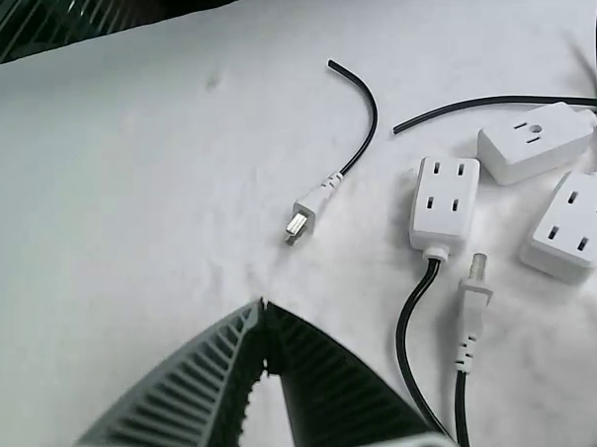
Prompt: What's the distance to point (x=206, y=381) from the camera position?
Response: 9.6 cm

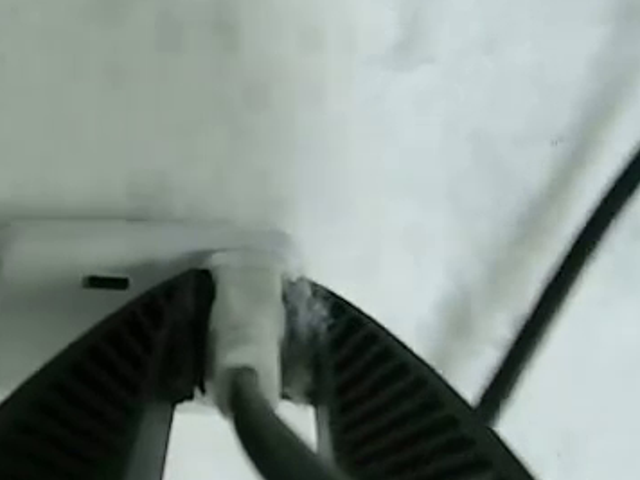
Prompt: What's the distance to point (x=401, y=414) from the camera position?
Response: 10.4 cm

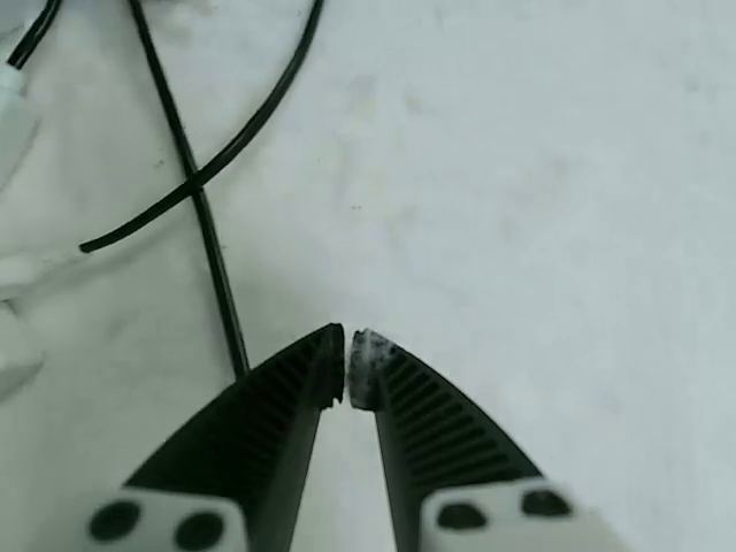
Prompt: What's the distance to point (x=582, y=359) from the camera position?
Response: 16.5 cm

